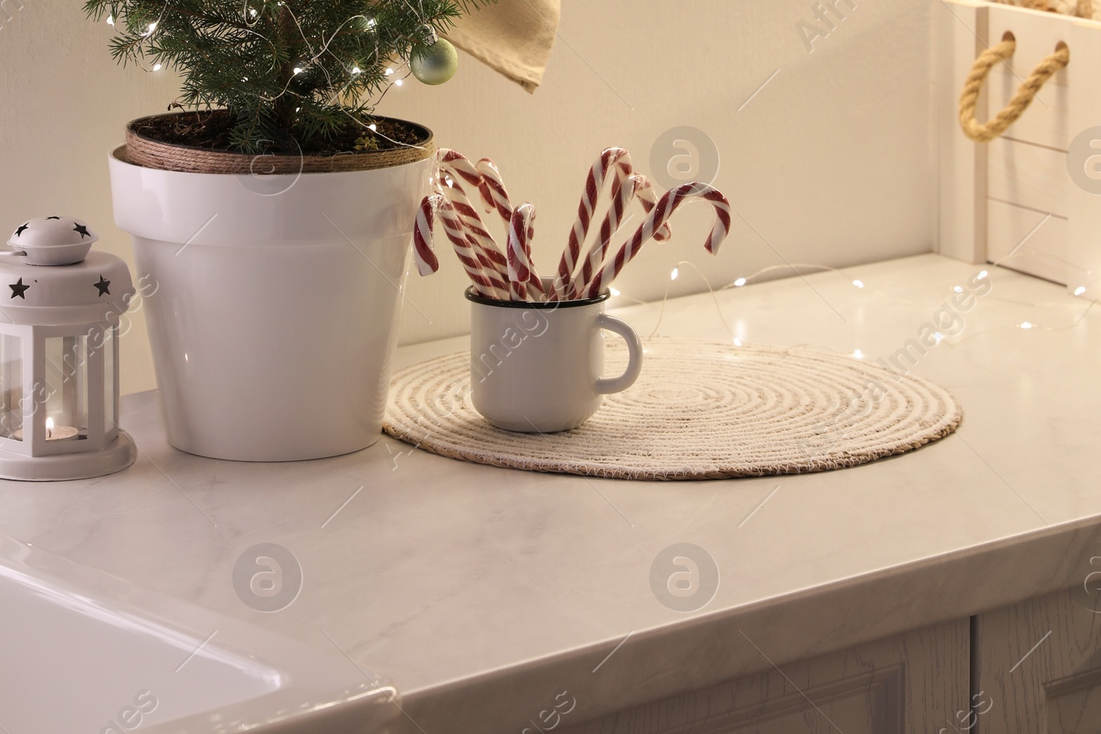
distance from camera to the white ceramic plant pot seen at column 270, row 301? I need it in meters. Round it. 1.74
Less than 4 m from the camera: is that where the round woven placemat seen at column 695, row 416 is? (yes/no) Yes.
